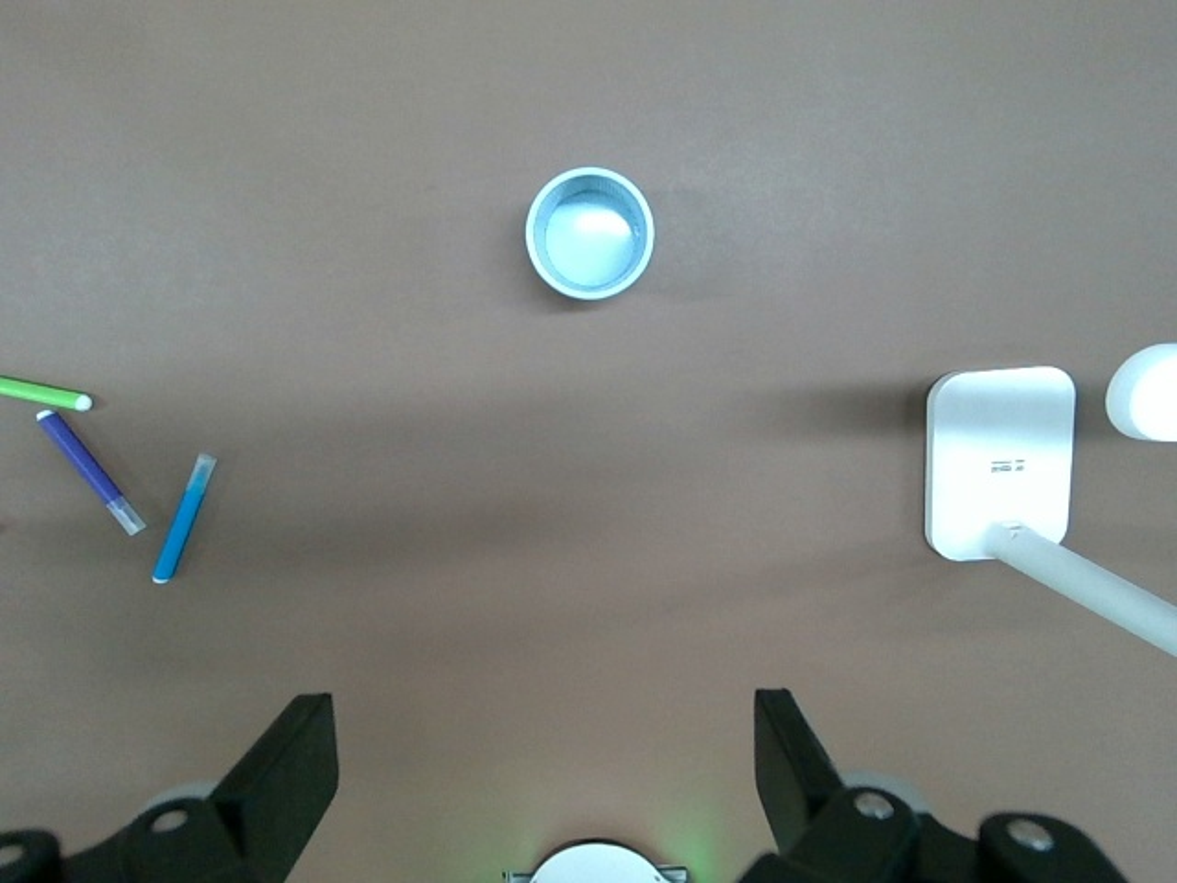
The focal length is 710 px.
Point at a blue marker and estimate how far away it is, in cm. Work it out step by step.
Position in the image: (50, 422)
Endpoints: (43, 412), (139, 530)
Span in pixels = sqrt((139 - 43)**2 + (530 - 412)**2) = 152 px
Real span ~ 13.1 cm
Distance from the camera = focal length * real span / span in pixels = 710 * 13.1 / 152 = 61.2 cm
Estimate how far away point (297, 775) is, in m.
0.130
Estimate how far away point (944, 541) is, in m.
0.624
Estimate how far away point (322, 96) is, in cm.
57.4
